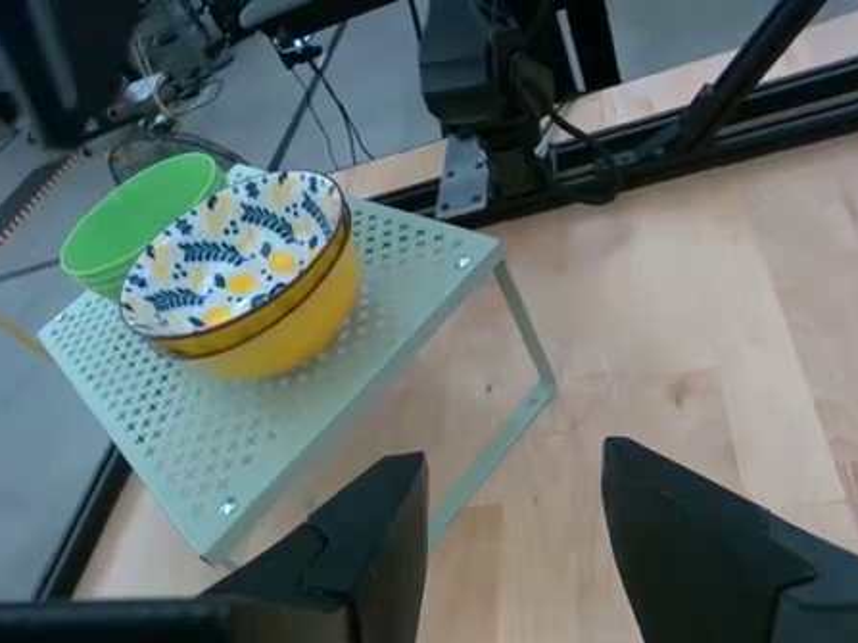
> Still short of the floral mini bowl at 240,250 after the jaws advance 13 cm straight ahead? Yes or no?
yes
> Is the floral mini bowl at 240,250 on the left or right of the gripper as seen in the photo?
left
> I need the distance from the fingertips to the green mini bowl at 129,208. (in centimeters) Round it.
around 41 cm
